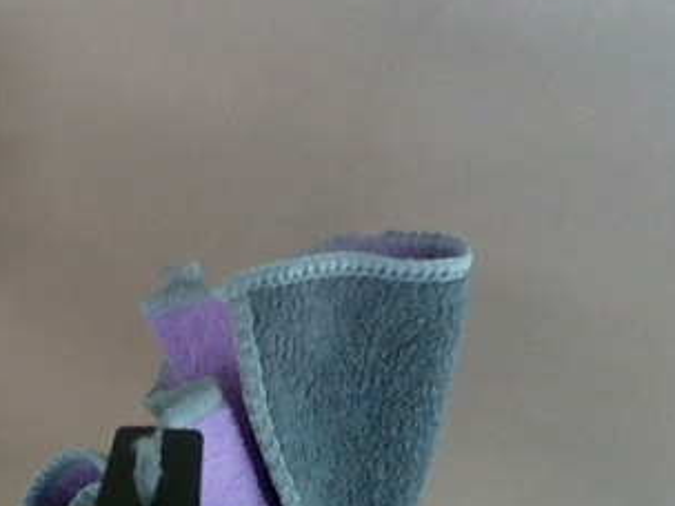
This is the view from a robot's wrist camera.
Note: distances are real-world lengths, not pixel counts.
### What's the as-the-crow-flies distance from pixel (x=205, y=176) to pixel (x=385, y=25)? Tell me briefly.
That's roughly 11.7 centimeters.

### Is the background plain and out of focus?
Yes, it is.

### i need the depth for pixel (x=205, y=176)
Tell me briefly.
Close to 43.4 centimeters.

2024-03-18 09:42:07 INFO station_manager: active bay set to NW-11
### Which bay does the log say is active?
NW-11

### Give me the direct distance from pixel (x=471, y=402) to the towel located at (x=360, y=380). Tell me briefly.
It's about 42.4 centimeters.

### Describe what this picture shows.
A folded grey and purple cloth with stitched edges is held up by a black gripper tip in front of a plain, blurry brownish-grey background.

### Tell me how far into the scene the towel located at (x=360, y=380) sits, measured from the camera. Tell me briefly.
Looks like 16.5 centimeters.

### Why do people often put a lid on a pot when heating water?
The lid traps heat, so the water boils sooner.

